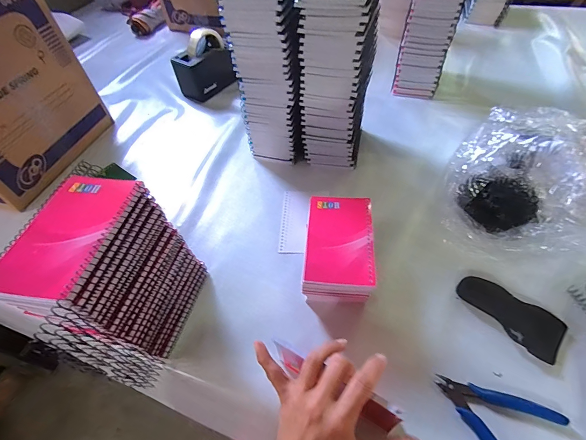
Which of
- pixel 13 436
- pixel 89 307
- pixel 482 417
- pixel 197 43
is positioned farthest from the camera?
pixel 13 436

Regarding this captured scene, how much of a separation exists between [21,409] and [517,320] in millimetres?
1459

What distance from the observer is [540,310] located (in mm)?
382

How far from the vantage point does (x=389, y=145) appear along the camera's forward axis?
1.982ft

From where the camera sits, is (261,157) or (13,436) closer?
(261,157)

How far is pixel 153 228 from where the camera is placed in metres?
0.339

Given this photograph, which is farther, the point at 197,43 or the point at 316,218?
the point at 197,43

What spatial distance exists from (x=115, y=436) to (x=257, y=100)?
45.46 inches

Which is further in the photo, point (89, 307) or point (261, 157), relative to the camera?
point (261, 157)

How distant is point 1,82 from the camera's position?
1.610ft

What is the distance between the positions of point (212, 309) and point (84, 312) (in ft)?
0.619

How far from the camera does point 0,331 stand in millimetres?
1028

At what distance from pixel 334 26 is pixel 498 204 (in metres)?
0.349

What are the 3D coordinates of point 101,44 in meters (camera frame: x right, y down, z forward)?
(-0.571, -0.522, 0.940)

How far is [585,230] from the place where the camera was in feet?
1.253

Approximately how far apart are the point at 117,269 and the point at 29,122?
1.445ft

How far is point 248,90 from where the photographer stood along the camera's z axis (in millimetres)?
507

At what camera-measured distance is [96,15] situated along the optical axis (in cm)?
108.6

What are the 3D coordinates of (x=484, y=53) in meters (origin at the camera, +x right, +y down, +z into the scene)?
(0.496, -0.432, 0.810)

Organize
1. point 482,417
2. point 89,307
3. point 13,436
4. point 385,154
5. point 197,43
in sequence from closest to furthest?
point 89,307 → point 482,417 → point 385,154 → point 197,43 → point 13,436

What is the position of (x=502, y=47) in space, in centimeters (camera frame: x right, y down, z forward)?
(54.0, -44.3, 80.3)

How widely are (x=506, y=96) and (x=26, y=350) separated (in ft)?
5.386

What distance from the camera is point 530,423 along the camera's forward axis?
1.069ft
